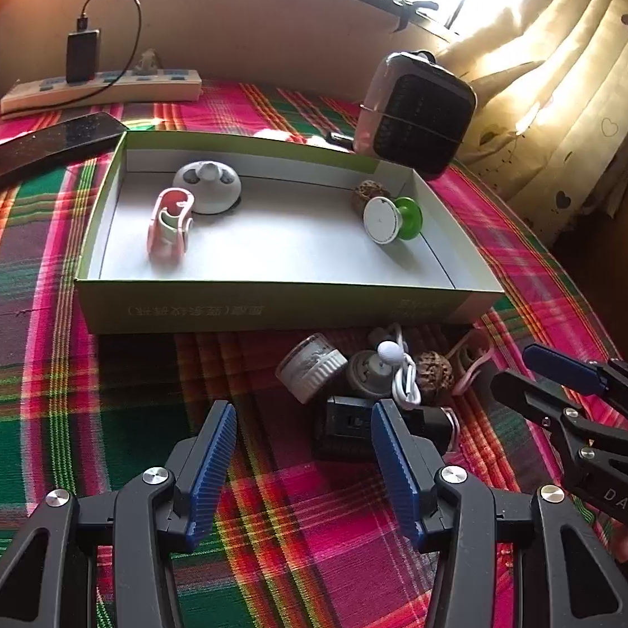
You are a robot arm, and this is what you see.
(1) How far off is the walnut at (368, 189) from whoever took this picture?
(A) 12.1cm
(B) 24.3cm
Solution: B
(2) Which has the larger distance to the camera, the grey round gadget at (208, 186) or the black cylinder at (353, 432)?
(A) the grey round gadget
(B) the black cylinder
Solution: A
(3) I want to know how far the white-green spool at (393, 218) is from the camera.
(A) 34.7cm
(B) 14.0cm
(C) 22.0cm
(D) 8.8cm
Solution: C
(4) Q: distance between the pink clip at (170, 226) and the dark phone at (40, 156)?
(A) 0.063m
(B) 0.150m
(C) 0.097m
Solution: B
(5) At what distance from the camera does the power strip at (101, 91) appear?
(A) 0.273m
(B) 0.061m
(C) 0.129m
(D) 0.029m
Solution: A
